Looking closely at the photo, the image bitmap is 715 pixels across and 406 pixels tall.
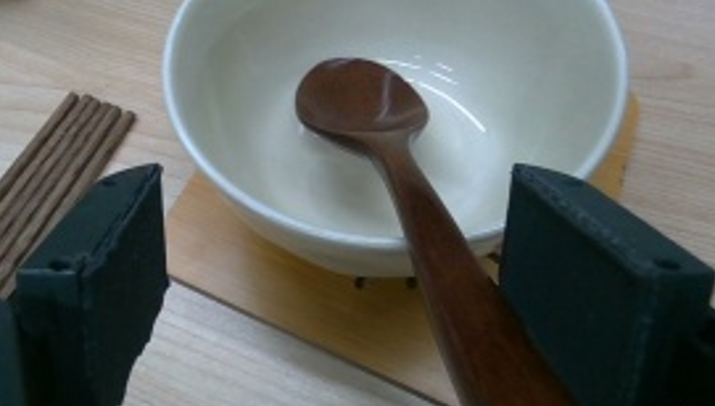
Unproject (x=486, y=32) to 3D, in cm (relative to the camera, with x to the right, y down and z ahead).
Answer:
(4.3, -5.7, 19.5)

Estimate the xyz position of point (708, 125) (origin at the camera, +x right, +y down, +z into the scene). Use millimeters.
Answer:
(127, -29, 225)

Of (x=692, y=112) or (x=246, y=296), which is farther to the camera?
(x=692, y=112)

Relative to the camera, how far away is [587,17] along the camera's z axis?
162mm

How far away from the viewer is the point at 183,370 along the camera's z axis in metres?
0.178

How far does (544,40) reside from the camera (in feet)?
0.587

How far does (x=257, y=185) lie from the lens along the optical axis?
18.8 cm

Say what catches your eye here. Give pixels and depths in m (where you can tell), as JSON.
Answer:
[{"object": "spoon", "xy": [412, 206]}, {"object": "bowl", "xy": [531, 19], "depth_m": 0.180}]

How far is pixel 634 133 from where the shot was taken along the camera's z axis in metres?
0.220

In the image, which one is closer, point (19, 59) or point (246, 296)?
point (246, 296)

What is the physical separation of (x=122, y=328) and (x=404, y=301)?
12.0 centimetres

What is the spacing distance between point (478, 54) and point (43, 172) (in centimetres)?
16.7

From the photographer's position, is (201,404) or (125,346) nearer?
(125,346)

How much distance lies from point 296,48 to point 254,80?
2.2 cm

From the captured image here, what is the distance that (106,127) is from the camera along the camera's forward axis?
0.715 ft

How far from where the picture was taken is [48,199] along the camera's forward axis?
0.202 m

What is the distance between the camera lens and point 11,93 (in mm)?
231

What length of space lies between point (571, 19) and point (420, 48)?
0.056 meters
